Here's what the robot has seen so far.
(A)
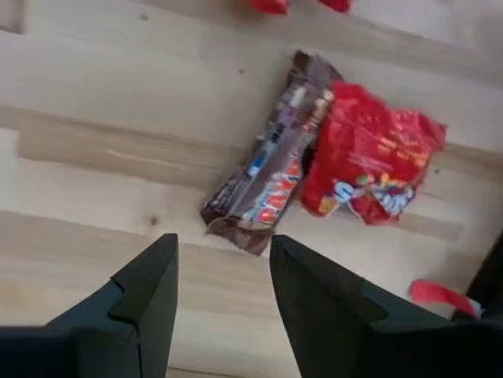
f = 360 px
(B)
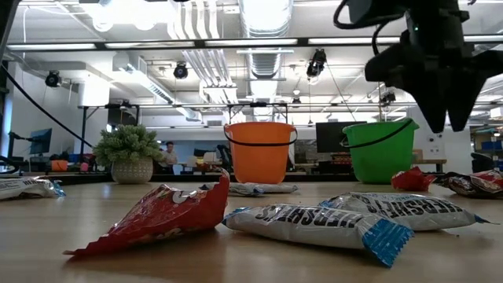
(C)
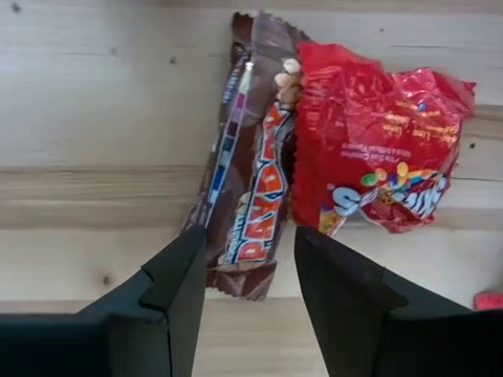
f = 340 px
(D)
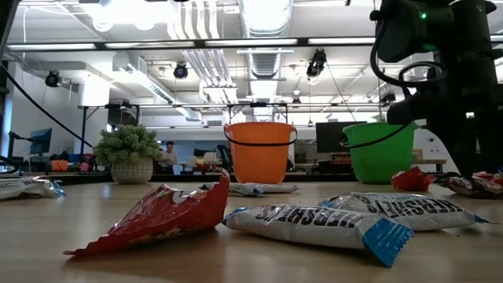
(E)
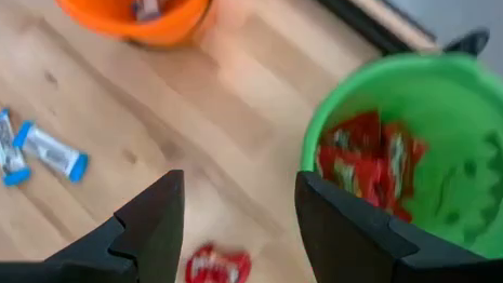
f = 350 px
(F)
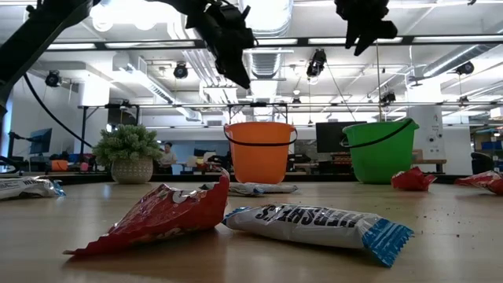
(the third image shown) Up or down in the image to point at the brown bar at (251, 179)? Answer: Up.
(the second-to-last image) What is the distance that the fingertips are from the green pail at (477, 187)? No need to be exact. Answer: 275 mm.
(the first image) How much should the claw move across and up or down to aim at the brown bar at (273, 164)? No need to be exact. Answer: Right by 23 mm and up by 11 mm.
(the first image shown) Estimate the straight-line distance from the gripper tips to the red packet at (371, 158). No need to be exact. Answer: 91 mm.
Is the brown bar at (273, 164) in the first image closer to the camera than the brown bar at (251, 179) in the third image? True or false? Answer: False.
